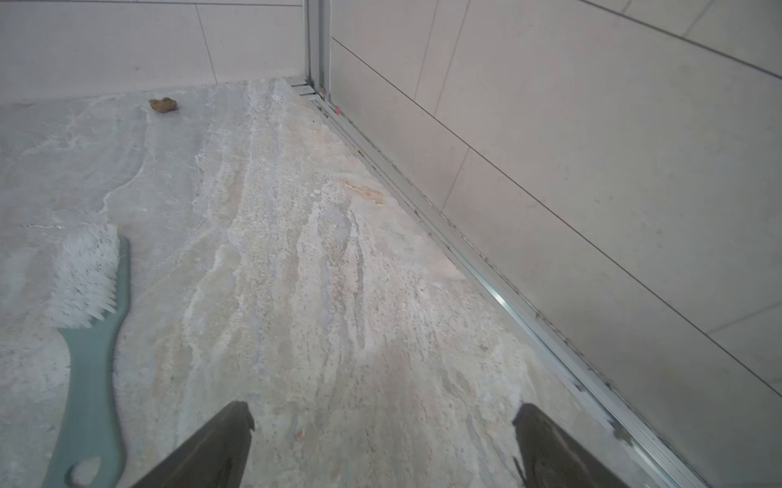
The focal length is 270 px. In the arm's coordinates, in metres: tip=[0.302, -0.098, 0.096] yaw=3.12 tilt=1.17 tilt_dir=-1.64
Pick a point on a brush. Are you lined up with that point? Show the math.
Brush: pixel (91, 293)
Going straight down, the gripper lands at: (361, 452)
Gap right in the picture ~ -0.192 m
Gap up in the picture ~ 0.080 m
Picture right, in the arm's axes = (cos(yaw), sin(yaw)) = (cos(3.12), sin(3.12)) = (-1.000, 0.022)
Picture up, in the arm's axes = (-sin(yaw), cos(yaw)) = (-0.022, -1.000)
Move = gap right * picture right + gap up * picture up = -0.192 * (-1.000, 0.022) + 0.080 * (-0.022, -1.000) = (0.190, -0.084) m
Target = tip + move = (0.302, -0.098) + (0.190, -0.084) = (0.492, -0.182) m
Length of the move = sqrt(0.190**2 + (-0.084)**2) = 0.208 m
Lined up (within 0.02 m)? 0.208 >= 0.02, so no
